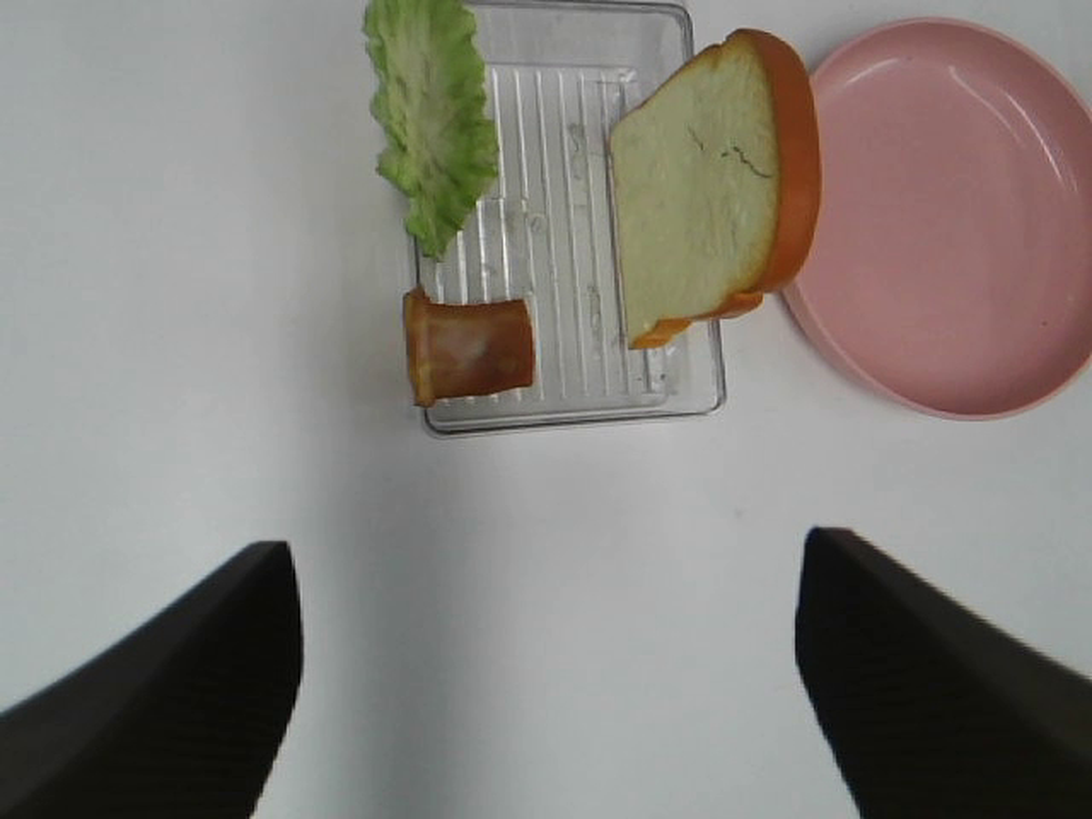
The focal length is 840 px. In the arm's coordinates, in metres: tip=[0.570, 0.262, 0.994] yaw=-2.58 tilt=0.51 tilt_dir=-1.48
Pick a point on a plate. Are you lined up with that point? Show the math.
Plate: at (942, 289)
Spot straight below the gripper: (385, 491)
Gap right in the image ≈ 0.290 m
Gap up in the image ≈ 0.108 m
Image right, in the arm's axes = (cos(yaw), sin(yaw)) = (cos(-2.58), sin(-2.58)) = (-0.846, -0.533)
Image up, in the arm's axes = (-sin(yaw), cos(yaw)) = (0.533, -0.846)
Move = gap right × image right + gap up × image up = 0.290 × (-0.846, -0.533) + 0.108 × (0.533, -0.846) = (-0.188, -0.246) m
Goal = tip + move = (0.570, 0.262) + (-0.188, -0.246) = (0.382, 0.016) m
Length of the move = √((-0.188)² + (-0.246)²) = 0.310 m
Lined up (within 0.02 m)? 0.310 ≥ 0.02, so no
